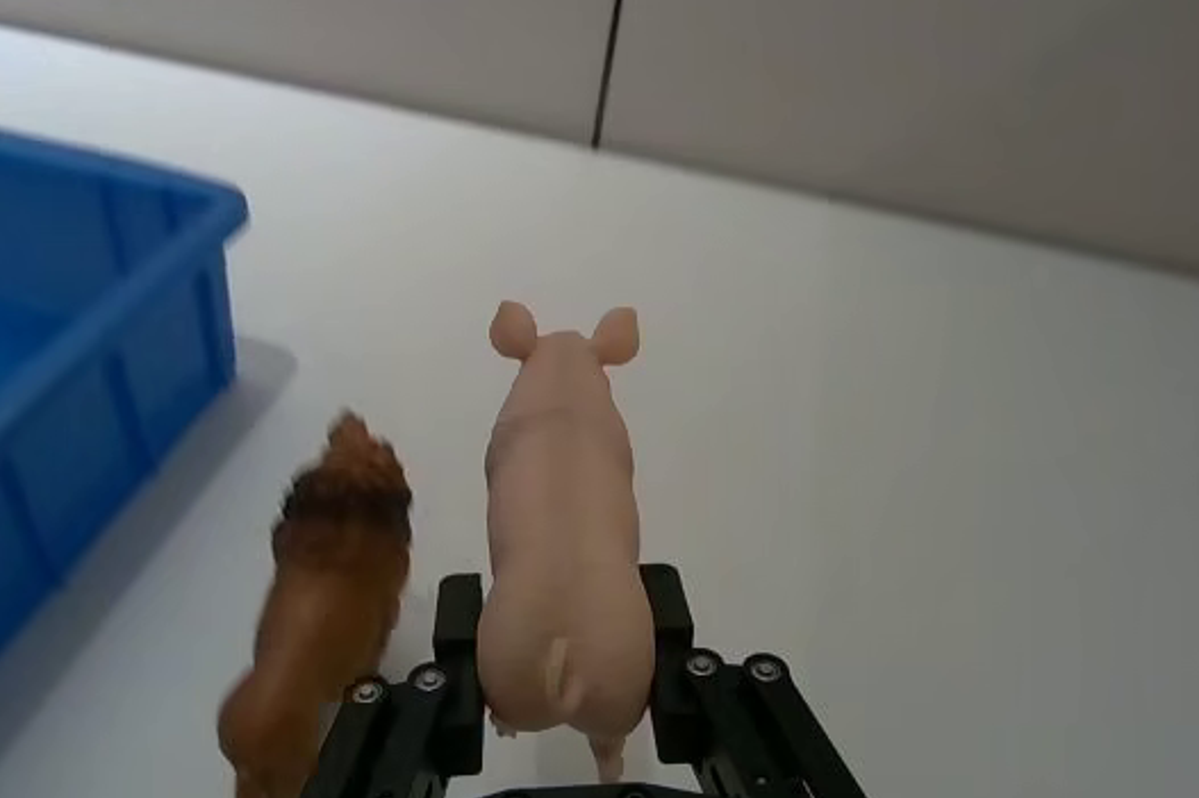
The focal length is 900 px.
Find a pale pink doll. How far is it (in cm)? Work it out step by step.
Position in the image: (558, 514)
Edge pixels: (486, 538), (641, 544)
Apparent size = sqrt((641 - 486)**2 + (544 - 538)**2) = 155 px
Real size ~ 2.8 cm
Depth = focal length * real size / apparent size = 900 * 2.8 / 155 = 16.3 cm
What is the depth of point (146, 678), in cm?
23.7
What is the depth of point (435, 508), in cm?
29.5
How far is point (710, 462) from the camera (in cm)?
32.4
